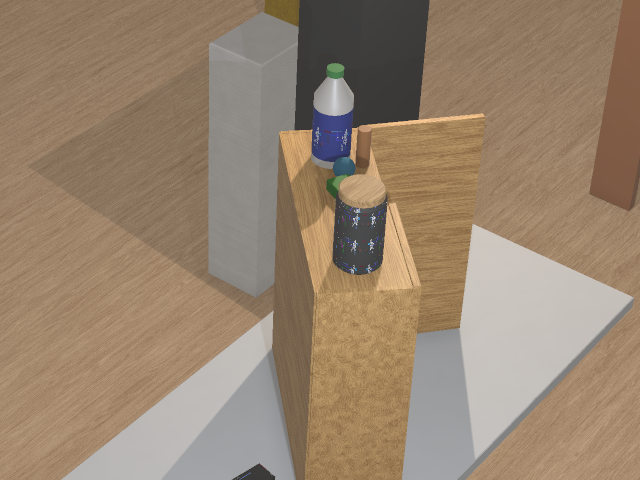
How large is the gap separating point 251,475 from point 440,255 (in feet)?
1.97

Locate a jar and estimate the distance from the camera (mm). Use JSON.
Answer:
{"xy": [359, 224], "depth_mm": 2586}

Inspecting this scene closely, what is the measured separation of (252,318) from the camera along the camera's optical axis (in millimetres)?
4702

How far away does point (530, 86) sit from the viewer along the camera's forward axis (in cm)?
577.7

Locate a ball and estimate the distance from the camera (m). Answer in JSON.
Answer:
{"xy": [343, 166], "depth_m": 2.840}

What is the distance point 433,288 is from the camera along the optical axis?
10.743 ft

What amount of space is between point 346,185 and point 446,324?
820 millimetres

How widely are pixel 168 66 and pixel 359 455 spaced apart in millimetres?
3156

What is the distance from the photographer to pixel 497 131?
5.54 metres

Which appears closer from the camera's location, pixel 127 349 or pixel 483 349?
pixel 483 349

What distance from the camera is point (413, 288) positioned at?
103.90 inches

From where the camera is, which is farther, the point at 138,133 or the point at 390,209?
the point at 138,133

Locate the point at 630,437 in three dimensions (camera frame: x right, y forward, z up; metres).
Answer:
(0.830, 4.375, -0.528)

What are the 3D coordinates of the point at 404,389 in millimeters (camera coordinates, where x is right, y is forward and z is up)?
(143, 2772, -253)

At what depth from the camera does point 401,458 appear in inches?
113.08

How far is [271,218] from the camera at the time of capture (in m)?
4.66

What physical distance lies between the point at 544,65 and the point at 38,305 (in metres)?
2.17

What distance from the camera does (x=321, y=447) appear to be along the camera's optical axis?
2820mm

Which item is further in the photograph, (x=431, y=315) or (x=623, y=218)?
(x=623, y=218)
